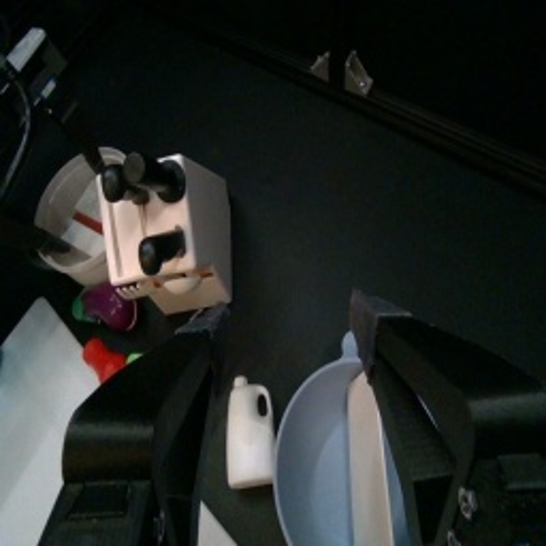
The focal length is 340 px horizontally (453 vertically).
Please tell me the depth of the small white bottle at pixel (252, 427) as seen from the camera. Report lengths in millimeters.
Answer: 293 mm
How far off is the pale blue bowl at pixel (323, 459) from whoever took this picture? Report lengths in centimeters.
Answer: 29.0 cm
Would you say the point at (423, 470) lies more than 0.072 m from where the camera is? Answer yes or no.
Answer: yes
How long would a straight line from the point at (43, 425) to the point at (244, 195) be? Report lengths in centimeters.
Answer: 28.7 cm
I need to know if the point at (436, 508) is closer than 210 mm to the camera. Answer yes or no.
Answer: yes
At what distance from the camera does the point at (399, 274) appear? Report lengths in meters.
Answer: 0.341 m
